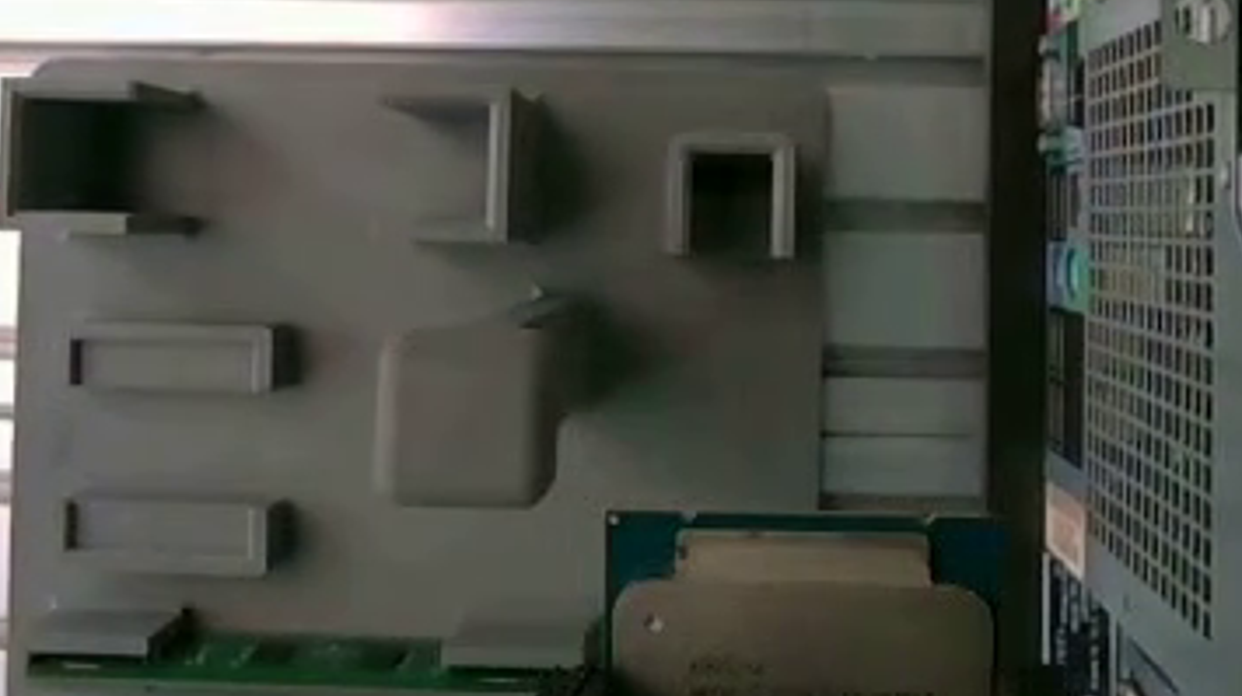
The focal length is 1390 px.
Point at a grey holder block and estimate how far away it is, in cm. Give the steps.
Position in the image: (470, 396)
Edges: (379, 402), (572, 402)
Span in the image = 572 - 379 = 193 px
True span ≈ 3.2 cm
Distance = focal length × true span / span in the image = 1390 × 3.2 / 193 = 23.0 cm
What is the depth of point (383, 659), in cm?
35.8
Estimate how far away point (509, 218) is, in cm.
33.9
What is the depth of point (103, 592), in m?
0.371
